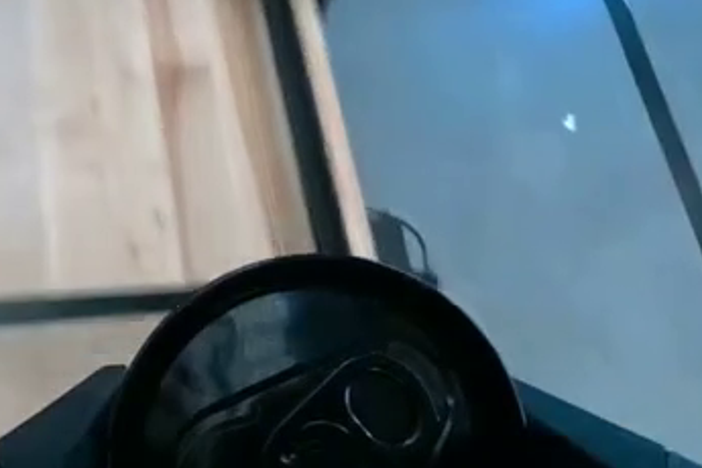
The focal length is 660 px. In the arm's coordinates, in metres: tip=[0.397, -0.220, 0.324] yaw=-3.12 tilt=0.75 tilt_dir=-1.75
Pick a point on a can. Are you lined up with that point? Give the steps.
Can: at (314, 448)
Spot straight below the gripper: (318, 394)
Gap right in the image ~ -0.007 m
Gap up in the image ~ -0.012 m
Image right, in the arm's axes = (cos(yaw), sin(yaw)) = (cos(-3.12), sin(-3.12)) = (-1.000, -0.022)
Image up, in the arm's axes = (-sin(yaw), cos(yaw)) = (0.022, -1.000)
Move = gap right * image right + gap up * image up = -0.007 * (-1.000, -0.022) + (-0.012) * (0.022, -1.000) = (0.007, 0.012) m
Target = tip + move = (0.397, -0.220) + (0.007, 0.012) = (0.404, -0.208) m
Distance to move = sqrt(0.007**2 + 0.012**2) = 0.014 m
Lined up (within 0.02 m)? 0.014 < 0.02, so yes
